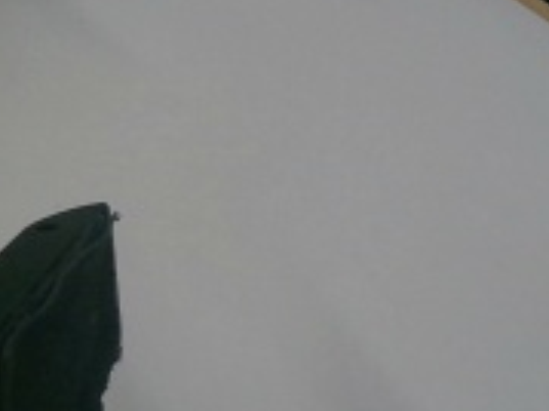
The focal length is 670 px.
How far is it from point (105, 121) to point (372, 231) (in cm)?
10.8

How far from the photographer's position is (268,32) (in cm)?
34.0

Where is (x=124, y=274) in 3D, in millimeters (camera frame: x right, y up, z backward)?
(-45, -21, -203)

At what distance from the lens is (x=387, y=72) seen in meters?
0.34

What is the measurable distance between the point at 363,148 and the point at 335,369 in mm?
117

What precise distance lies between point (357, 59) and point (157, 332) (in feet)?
0.67

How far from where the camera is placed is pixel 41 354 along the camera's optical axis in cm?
7.0

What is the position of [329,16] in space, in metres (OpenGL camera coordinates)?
(0.031, 0.106, -0.372)

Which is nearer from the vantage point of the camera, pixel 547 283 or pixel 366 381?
pixel 366 381

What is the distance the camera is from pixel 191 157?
0.25 meters

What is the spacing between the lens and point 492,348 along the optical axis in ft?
0.72

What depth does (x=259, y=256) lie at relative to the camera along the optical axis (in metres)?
0.22

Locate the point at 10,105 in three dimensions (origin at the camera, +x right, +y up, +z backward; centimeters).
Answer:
(-9.5, 3.6, -24.5)

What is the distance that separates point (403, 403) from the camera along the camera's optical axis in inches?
7.68

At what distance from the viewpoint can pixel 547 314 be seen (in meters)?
0.24

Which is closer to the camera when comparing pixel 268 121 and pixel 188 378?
pixel 188 378

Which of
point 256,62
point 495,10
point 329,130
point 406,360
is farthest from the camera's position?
point 495,10

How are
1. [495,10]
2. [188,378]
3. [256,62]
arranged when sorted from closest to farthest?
[188,378] < [256,62] < [495,10]

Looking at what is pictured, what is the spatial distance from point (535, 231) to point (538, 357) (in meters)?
0.07

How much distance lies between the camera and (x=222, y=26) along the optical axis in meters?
0.33

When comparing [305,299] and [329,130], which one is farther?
[329,130]

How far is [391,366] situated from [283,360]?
1.36 inches

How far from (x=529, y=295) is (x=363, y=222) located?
2.66 inches
